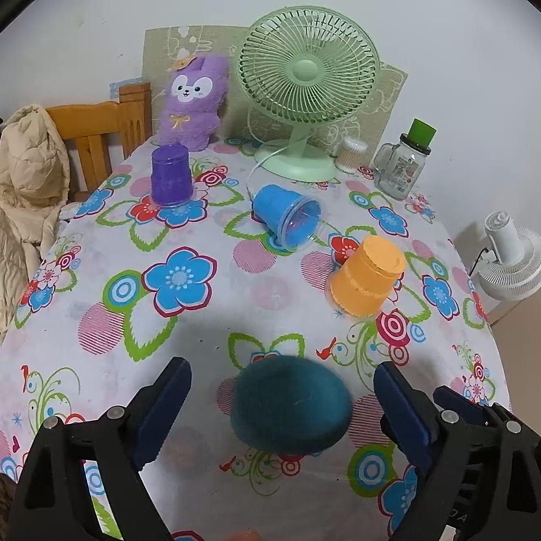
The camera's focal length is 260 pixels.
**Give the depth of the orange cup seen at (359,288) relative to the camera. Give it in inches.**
Somewhere near 10.1 in.

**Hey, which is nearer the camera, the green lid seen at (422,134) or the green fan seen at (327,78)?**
The green fan sits closer.

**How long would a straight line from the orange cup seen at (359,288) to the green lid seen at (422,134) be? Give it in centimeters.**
Estimated: 39.3 cm.

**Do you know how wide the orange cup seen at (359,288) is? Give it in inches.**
Somewhere near 2.2 in.

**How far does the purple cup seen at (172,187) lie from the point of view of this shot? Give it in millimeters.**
The depth is 314 mm.

